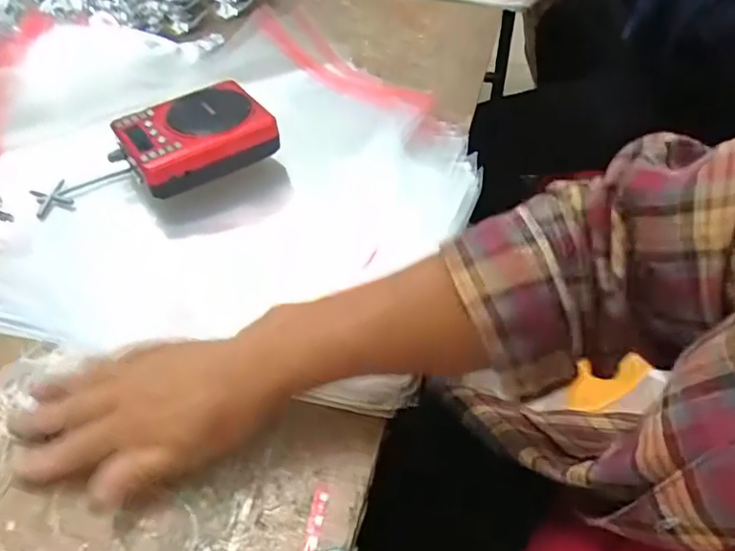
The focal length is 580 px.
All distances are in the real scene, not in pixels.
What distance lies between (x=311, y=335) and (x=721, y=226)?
197 mm

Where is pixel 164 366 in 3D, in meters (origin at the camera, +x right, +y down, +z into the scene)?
(-0.116, 0.052, 0.333)

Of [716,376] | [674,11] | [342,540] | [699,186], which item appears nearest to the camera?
[716,376]

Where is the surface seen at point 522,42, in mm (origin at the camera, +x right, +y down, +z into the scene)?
(485, -729, 1825)

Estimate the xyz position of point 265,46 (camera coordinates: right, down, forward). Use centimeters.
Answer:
(-10.9, -24.3, 61.9)

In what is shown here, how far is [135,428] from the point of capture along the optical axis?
0.318 metres

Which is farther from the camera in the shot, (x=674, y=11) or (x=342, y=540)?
(x=674, y=11)

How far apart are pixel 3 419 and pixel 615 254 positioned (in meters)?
0.364

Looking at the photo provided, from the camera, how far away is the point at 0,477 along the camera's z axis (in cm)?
33.8

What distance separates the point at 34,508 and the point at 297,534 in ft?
0.493

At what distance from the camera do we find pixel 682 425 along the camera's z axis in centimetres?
21.4

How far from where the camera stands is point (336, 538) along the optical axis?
313 millimetres

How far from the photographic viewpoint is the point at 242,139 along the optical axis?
482 millimetres

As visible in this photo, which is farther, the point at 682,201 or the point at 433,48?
the point at 433,48

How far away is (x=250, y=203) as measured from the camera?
1.745 ft

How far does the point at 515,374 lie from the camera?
29.7cm

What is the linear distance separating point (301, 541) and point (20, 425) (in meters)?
0.187

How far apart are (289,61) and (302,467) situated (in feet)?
1.446

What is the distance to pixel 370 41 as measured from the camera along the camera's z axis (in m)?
0.709

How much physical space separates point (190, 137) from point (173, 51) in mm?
176

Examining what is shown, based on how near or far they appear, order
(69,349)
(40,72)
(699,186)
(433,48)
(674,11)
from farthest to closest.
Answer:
(674,11) > (433,48) > (40,72) > (69,349) > (699,186)

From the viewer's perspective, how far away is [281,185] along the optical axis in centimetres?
54.3

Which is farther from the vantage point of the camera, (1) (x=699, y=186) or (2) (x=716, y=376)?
(1) (x=699, y=186)
